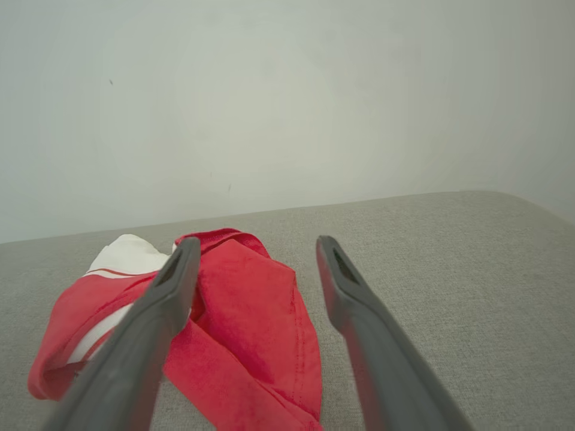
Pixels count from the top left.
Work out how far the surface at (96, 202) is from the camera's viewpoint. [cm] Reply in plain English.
Somewhere near 65 centimeters.

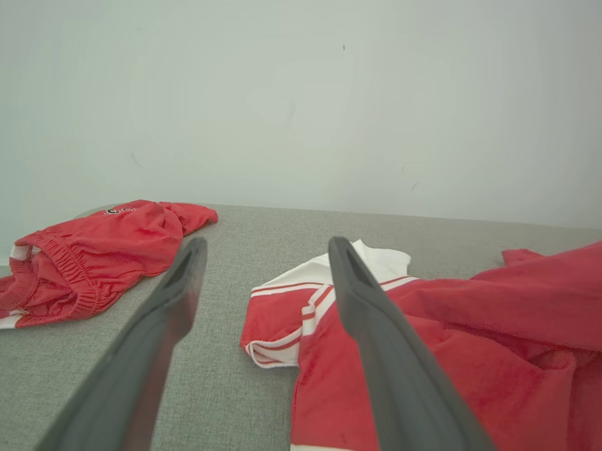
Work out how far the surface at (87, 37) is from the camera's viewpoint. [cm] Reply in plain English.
Somewhere near 50 centimeters.

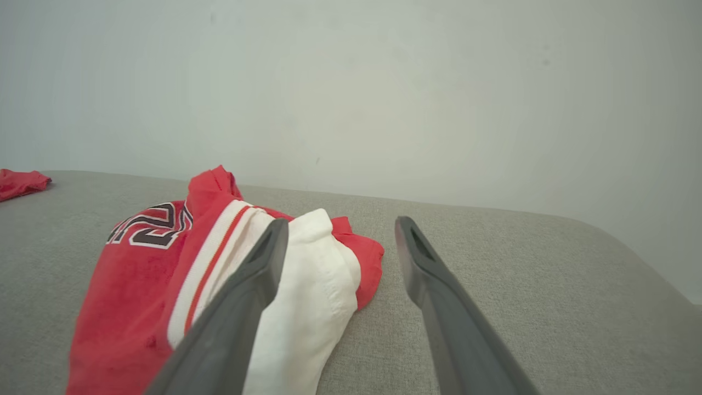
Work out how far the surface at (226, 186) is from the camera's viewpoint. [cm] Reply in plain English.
Somewhere near 18 centimeters.

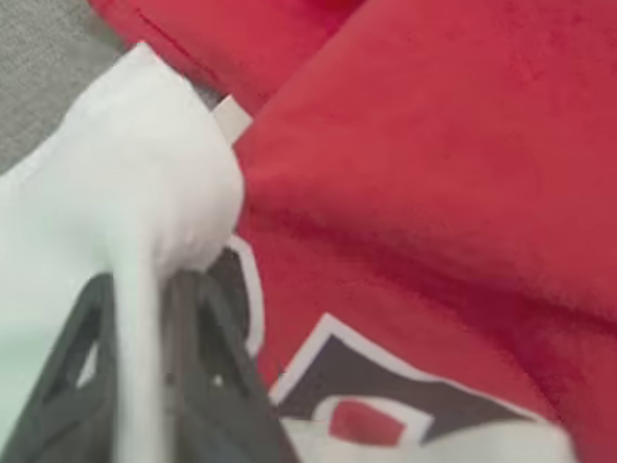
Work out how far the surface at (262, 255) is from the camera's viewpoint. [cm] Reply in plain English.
Somewhere near 13 centimeters.

